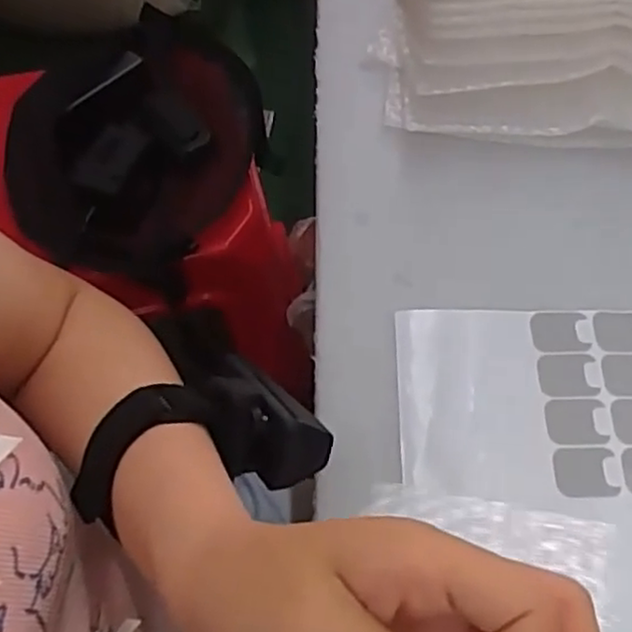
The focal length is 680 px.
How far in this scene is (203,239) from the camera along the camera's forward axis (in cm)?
62.6

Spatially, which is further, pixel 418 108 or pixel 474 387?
pixel 418 108

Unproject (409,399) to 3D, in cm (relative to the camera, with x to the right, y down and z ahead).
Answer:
(5.3, 4.4, 38.1)

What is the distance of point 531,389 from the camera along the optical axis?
37.8cm

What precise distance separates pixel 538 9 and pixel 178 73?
434mm

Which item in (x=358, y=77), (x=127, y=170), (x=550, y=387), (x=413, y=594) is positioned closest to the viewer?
(x=413, y=594)

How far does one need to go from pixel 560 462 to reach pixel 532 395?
37mm

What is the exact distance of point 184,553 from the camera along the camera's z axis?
0.225 metres

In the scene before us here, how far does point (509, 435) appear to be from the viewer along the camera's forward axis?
1.210 ft

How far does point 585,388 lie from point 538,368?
28 mm

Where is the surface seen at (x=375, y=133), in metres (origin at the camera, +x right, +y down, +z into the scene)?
(0.042, -0.126, 0.452)

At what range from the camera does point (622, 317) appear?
0.392 m

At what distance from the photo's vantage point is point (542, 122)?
410 mm

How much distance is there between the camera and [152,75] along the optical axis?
706mm

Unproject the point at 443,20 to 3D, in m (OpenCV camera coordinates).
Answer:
(0.081, -0.187, 0.405)

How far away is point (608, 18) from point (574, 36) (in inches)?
1.04

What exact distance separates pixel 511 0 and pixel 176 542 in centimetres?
35.8

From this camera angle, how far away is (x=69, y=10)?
1.355 metres

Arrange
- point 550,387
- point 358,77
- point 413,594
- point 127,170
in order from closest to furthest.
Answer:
point 413,594 → point 550,387 → point 358,77 → point 127,170

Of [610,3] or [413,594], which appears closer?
[413,594]

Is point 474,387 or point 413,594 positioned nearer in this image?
point 413,594

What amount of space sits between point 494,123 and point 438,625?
0.313m

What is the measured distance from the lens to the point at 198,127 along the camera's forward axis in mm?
692
